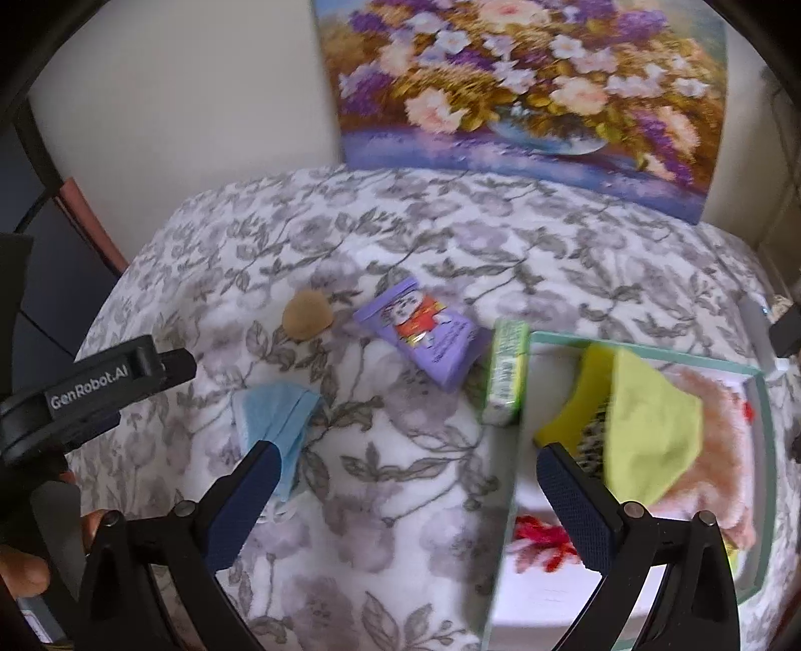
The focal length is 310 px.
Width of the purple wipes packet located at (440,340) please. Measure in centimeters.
5.0 centimetres or so.
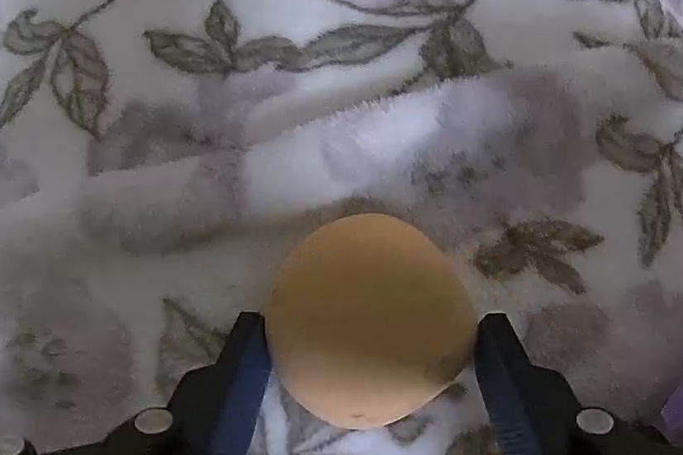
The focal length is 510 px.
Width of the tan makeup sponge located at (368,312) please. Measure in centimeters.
4.9 centimetres or so.
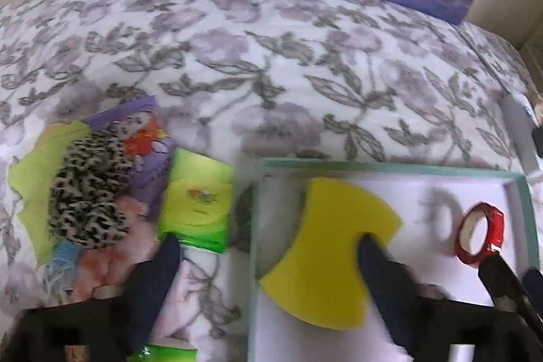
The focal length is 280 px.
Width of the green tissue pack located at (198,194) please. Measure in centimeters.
4.6 centimetres or so.
